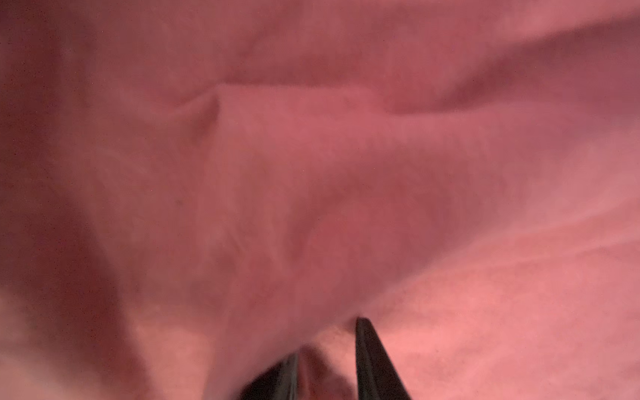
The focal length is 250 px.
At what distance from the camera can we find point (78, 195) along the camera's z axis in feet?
0.254

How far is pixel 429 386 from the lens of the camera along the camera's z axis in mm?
113

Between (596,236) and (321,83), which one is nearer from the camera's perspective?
(321,83)

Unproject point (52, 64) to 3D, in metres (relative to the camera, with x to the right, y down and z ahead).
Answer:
(-0.069, -0.033, 0.067)

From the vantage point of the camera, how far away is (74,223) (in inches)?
3.15

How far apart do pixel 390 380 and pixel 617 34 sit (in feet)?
0.387

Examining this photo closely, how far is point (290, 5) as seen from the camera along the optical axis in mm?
66

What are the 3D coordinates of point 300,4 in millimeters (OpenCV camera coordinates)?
(-5, -49, 66)

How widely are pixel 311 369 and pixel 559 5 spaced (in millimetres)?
142

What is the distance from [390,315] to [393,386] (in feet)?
0.118

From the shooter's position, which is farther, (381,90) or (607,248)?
(607,248)

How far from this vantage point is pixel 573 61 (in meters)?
0.074

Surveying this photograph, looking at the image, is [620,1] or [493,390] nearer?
[620,1]

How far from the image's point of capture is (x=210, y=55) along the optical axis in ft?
0.223

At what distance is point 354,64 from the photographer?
7.2cm

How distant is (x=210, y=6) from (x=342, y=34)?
0.116 feet

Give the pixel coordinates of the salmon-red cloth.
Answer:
(326, 163)

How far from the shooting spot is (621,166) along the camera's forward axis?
0.268 feet
